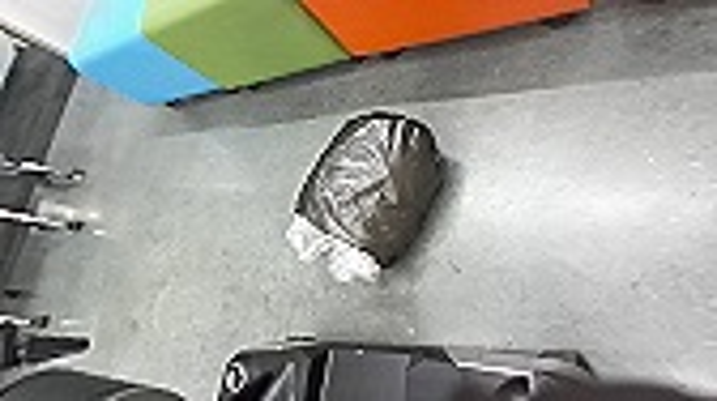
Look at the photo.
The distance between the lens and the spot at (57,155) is 8.6 ft.
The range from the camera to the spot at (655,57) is 2.5 ft.
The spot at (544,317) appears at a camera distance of 2.5 ft.
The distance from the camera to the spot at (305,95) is 4.4 ft.
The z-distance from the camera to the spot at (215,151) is 5.1 ft.
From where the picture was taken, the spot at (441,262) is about 2.9 ft away.
